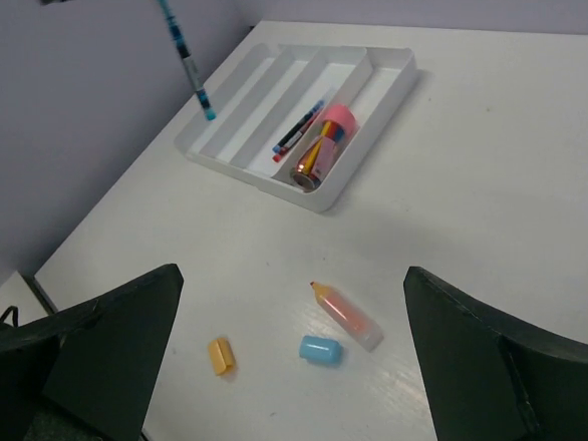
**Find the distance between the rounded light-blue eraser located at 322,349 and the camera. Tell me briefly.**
I'd estimate 398 mm.

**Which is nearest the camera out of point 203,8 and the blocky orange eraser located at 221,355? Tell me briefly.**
The blocky orange eraser located at 221,355 sits closer.

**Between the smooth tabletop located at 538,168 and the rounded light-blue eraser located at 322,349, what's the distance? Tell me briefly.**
Just about 301 mm.

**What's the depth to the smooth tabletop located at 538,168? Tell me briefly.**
Estimated at 415 mm.

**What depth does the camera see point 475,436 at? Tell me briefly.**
It's 86 mm away.

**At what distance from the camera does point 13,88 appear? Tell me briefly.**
It's 648 mm away.

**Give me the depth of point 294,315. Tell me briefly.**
449 mm, roughly.

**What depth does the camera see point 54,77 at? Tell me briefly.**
It's about 683 mm away.

